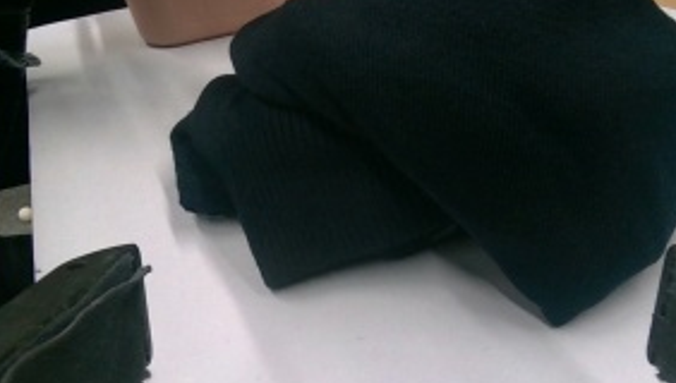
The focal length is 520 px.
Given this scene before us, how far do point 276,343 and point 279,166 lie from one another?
73 millimetres

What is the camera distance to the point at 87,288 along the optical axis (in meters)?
0.07

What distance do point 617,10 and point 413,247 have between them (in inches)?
4.94

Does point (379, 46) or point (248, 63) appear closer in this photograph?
point (379, 46)

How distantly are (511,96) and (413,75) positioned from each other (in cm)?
3.6

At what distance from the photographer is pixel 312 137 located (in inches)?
8.61

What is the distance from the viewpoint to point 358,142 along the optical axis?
21.3 centimetres

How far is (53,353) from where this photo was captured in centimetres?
6.2

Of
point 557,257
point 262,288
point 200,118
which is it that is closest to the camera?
point 557,257

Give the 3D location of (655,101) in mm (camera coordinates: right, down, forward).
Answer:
(116, -33, 188)

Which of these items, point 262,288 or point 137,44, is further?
point 137,44

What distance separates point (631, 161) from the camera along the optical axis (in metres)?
0.18

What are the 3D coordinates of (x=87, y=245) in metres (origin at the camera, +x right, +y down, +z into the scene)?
(-0.120, 0.026, 0.252)

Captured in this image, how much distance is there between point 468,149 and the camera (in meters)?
0.19

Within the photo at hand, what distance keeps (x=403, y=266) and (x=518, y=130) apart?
77 mm

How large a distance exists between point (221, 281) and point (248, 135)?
64mm

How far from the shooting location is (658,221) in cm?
18.6

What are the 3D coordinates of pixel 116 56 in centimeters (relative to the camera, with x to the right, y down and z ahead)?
(-18.4, -11.2, 44.6)

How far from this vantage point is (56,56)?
1.490 feet

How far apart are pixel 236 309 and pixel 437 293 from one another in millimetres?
83

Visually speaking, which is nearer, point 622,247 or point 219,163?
point 622,247

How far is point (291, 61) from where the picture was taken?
21.2 centimetres

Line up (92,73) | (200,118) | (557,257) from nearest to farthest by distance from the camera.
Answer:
(557,257) < (200,118) < (92,73)
